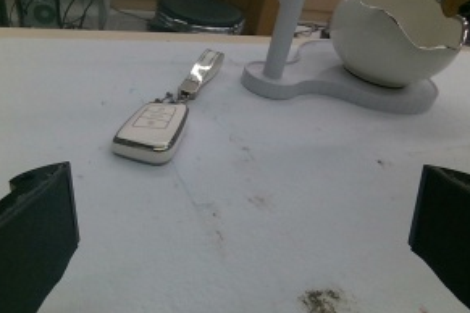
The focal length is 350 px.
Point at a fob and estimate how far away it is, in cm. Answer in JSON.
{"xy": [147, 137], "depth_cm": 23.4}
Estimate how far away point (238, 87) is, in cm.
35.3
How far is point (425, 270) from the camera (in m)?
0.205
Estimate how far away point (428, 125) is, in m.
0.363
